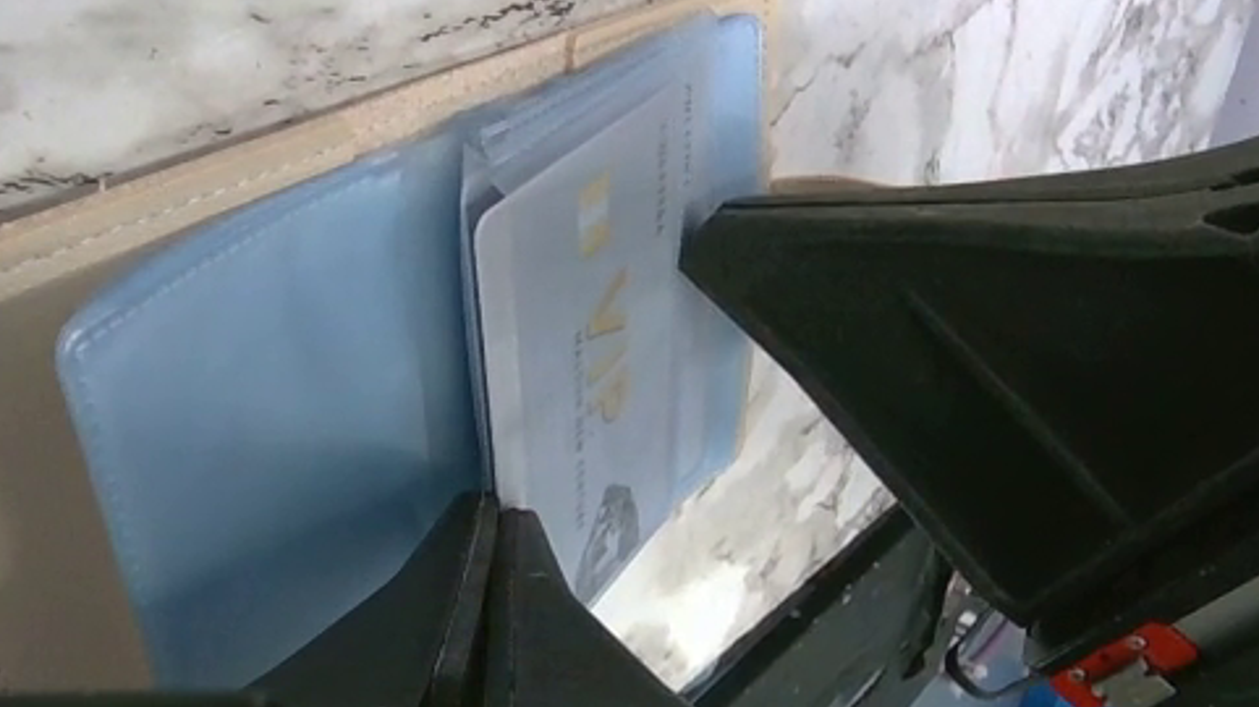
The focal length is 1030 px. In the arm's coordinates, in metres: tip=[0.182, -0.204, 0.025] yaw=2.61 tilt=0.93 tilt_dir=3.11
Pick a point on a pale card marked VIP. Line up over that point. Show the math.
Pale card marked VIP: pixel (592, 367)
Spot straight below the gripper: (415, 497)
Gap right in the picture ≈ 0.022 m
Gap up in the picture ≈ 0.019 m
Picture right, in the arm's axes = (cos(yaw), sin(yaw)) = (cos(2.61), sin(2.61)) = (-0.862, 0.507)
Picture up, in the arm's axes = (-sin(yaw), cos(yaw)) = (-0.507, -0.862)
Move = gap right × picture right + gap up × picture up = 0.022 × (-0.862, 0.507) + 0.019 × (-0.507, -0.862) = (-0.029, -0.005) m
New position = tip + move = (0.182, -0.204) + (-0.029, -0.005) = (0.153, -0.209) m
Distance to move = √((-0.029)² + (-0.005)²) = 0.029 m
Already lined up (within 0.02 m)? 0.029 ≥ 0.02, so no
